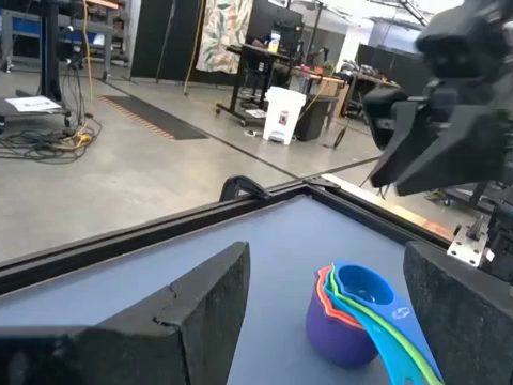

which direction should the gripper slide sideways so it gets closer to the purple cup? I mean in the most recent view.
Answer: Right
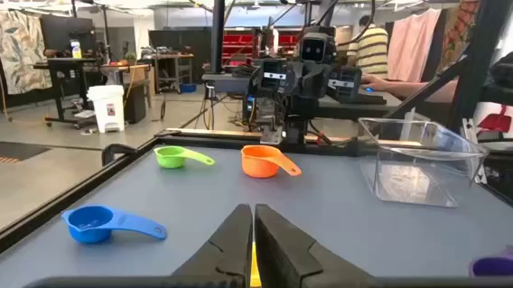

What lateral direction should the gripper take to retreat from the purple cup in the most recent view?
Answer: Left
